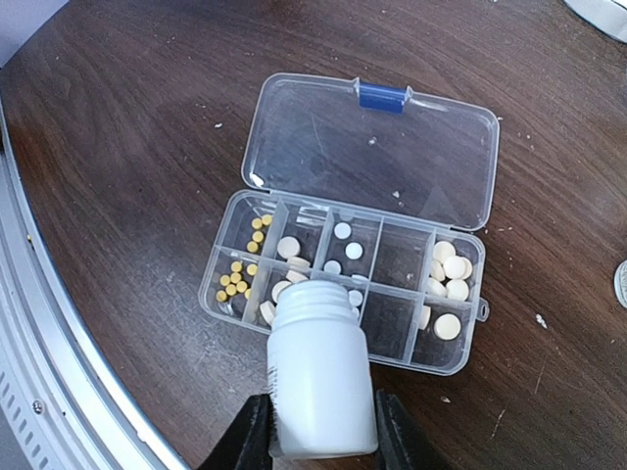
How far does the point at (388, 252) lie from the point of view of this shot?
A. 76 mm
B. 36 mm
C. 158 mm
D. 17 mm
C
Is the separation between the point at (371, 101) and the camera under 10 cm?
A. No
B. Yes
A
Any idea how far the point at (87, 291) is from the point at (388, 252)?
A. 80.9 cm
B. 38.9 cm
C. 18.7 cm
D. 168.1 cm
C
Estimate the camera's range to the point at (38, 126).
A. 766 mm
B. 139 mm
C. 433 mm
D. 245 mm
D
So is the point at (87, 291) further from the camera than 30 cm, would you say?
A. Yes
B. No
B
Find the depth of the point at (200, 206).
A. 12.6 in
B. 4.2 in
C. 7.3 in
C
